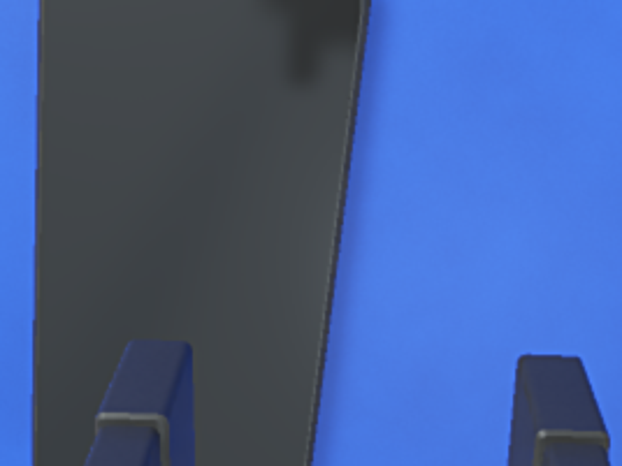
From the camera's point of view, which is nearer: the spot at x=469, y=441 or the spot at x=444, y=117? the spot at x=444, y=117
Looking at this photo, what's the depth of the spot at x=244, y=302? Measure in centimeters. 25.9 cm
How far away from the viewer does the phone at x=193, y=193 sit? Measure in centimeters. 24.7 cm
